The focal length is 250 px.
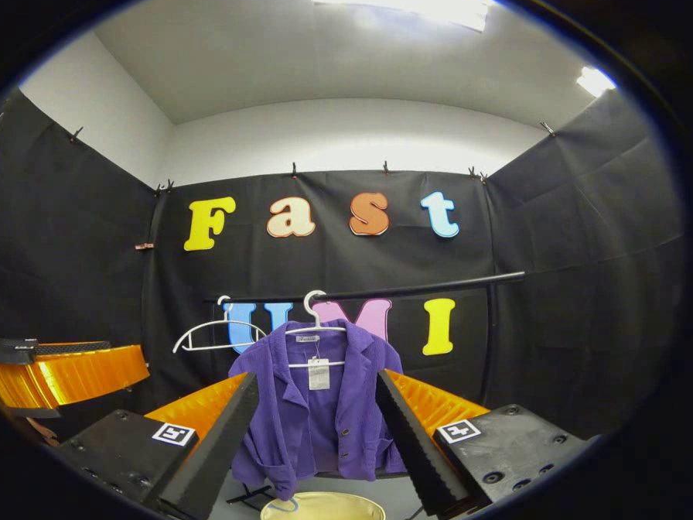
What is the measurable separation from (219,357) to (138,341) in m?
0.45

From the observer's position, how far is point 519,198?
1029 mm

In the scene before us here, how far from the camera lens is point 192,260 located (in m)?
1.02

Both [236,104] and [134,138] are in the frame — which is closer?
[134,138]

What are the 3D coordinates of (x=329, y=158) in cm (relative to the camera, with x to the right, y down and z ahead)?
(-10.1, -82.5, 162.4)

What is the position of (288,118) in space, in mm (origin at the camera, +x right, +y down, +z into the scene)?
(-454, -1373, 1726)

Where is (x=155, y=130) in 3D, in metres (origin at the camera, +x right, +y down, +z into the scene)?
(-1.588, -1.291, 1.338)

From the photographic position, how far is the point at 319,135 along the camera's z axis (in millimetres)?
1681

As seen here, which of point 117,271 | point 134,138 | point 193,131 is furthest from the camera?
point 193,131

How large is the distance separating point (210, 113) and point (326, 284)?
2175 millimetres

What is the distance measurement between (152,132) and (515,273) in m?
2.46

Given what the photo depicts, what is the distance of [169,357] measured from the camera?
88.9 cm

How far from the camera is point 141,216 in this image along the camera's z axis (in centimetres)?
94.4

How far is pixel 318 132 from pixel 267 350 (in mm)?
1826

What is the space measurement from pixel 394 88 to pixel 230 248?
2139mm

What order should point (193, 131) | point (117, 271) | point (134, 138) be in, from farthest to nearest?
point (193, 131) → point (134, 138) → point (117, 271)

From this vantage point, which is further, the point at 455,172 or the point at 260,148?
the point at 260,148

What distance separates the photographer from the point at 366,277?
3.547 feet

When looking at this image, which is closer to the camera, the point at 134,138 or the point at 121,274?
the point at 121,274

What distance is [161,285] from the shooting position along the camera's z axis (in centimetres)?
96.6

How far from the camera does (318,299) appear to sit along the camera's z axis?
0.52m

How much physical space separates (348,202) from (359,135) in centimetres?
95.8

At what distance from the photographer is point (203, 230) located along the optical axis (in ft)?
3.46
